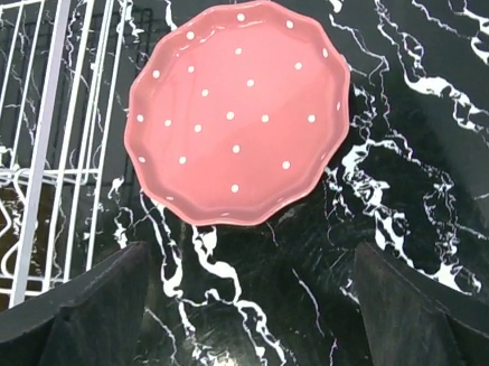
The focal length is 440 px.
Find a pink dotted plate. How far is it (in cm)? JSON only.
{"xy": [237, 119], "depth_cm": 37.2}
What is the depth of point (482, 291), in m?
0.303
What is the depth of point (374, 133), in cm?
34.6
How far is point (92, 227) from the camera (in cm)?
40.4
